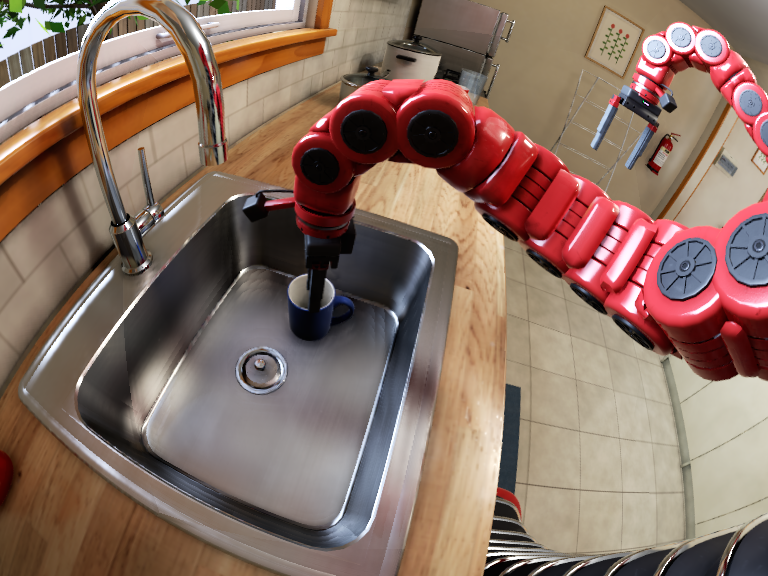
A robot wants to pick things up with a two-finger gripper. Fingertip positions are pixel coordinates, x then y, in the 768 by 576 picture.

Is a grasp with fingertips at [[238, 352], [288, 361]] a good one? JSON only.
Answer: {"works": false, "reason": "slips"}

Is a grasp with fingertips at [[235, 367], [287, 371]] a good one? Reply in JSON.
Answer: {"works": true}

